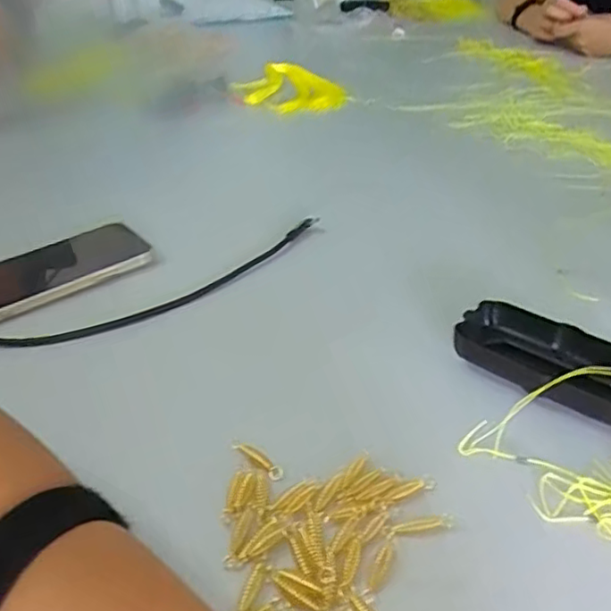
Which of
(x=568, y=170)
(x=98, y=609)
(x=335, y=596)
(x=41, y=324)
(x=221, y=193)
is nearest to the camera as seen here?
(x=98, y=609)

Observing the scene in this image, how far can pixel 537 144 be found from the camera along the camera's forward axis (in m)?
0.660

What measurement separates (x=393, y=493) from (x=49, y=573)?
162 millimetres

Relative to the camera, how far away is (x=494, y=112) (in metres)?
0.722

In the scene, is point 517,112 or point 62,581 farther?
point 517,112

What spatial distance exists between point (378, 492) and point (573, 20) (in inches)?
36.58

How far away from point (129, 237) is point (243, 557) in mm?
324

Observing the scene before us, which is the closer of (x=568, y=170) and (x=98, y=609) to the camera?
(x=98, y=609)

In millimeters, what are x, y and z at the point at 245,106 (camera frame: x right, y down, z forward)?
(-75, -247, 753)

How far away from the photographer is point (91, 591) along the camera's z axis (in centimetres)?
18.6

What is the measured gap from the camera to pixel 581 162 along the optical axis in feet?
2.026

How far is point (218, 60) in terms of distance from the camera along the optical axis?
0.989 m

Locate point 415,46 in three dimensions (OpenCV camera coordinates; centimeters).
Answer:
(17.8, -41.8, 97.6)

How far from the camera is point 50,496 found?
8.55 inches

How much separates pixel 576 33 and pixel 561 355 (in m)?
0.760

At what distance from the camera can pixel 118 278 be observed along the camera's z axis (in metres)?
0.456

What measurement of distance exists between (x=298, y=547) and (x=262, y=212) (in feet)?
2.296

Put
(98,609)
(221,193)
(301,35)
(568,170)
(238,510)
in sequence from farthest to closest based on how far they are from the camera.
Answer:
(301,35) → (221,193) → (568,170) → (238,510) → (98,609)

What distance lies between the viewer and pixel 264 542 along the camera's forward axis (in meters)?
0.273

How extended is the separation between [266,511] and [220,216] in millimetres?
652

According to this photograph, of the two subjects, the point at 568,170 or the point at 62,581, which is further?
the point at 568,170

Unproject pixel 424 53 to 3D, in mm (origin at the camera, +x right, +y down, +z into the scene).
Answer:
(191, -405, 972)

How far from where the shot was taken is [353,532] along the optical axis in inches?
10.94
